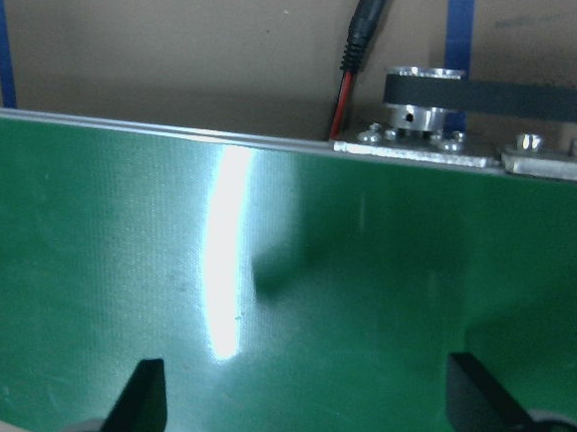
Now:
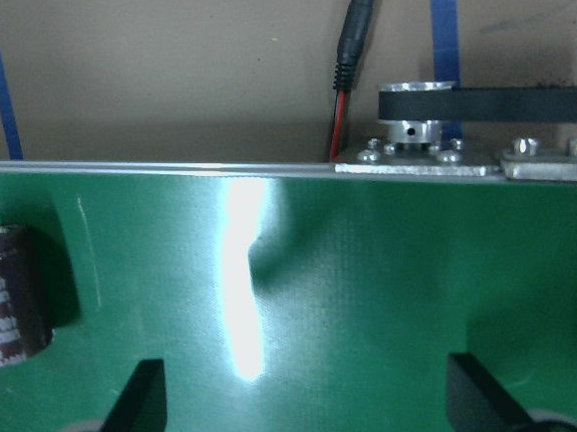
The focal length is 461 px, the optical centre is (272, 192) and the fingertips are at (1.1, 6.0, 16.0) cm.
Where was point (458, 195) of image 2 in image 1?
[456, 185]
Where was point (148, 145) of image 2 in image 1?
[146, 109]
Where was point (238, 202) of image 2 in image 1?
[232, 171]
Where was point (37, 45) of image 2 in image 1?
out of view
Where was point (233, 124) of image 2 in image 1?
[234, 96]
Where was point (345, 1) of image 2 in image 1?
out of view
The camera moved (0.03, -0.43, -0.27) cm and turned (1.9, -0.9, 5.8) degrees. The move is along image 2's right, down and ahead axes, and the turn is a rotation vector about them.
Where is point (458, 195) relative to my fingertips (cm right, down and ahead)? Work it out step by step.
Same point in image 1: (456, 185)
Lens distortion: small
Corrected for the turn = (456, 185) rotated by (-1.9, 0.9, -5.8) degrees = (463, 181)
Disparity in y = 181 − 195 = -14 px
Pixels from centre = 181 − 192 = -11 px
Depth = (focal length × move down − pixels from centre × move ahead) / disparity = (461 × (-0.43) − (-11) × (-0.27)) / (-14) = (-198.23 − 2.97) / (-14) = -201.2 / (-14) = 14.4 cm
Right of the camera = (x − centre x) × depth / focal length = (458 − 272) × 14.4 / 461 = 5.8 cm
Down from the camera = (y − centre y) × depth / focal length = (195 − 192) × 14.4 / 461 = 0.1 cm
Offset = (right, down, depth) − fingertips = (5.8, 0.1, 14.4) − (1.1, 6.0, 16.0) = (4.7, -5.9, -1.6) cm
Would closing now pinch that exact spot? no
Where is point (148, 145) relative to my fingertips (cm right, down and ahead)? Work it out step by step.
Same point in image 1: (146, 109)
Lens distortion: small
Corrected for the turn = (146, 109) rotated by (-1.9, 0.9, -5.8) degrees = (147, 138)
Disparity in y = 138 − 145 = -7 px, too small to triangulate
Depth ≈ 25.0 cm
Right of the camera = (x − centre x) × depth / focal length = (148 − 272) × 25.0 / 461 = -6.7 cm
Down from the camera = (y − centre y) × depth / focal length = (145 − 192) × 25.0 / 461 = -2.5 cm
Offset = (right, down, depth) − fingertips = (-6.7, -2.5, 25.0) − (1.1, 6.0, 16.0) = (-7.8, -8.5, 9.0) cm
Would closing now pinch that exact spot? no
